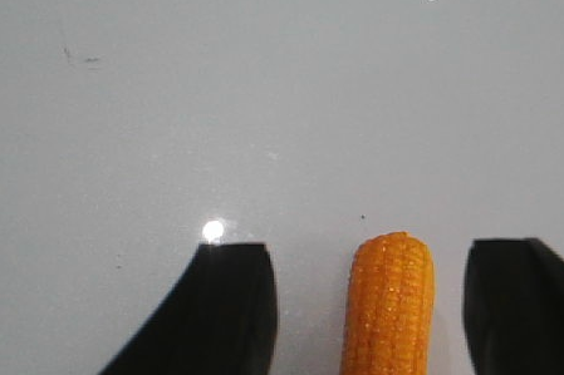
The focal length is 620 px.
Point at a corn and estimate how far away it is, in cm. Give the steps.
Position in the image: (391, 287)
Endpoints: (344, 331), (427, 338)
Size in the image = sqrt((427 - 344)^2 + (338 - 331)^2) = 83 px
Real size: about 3.9 cm
Distance from the camera = focal length * real size / size in the image = 620 * 3.9 / 83 = 29.1 cm
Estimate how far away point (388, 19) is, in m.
0.504
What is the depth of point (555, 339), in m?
0.087
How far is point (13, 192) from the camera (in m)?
0.377
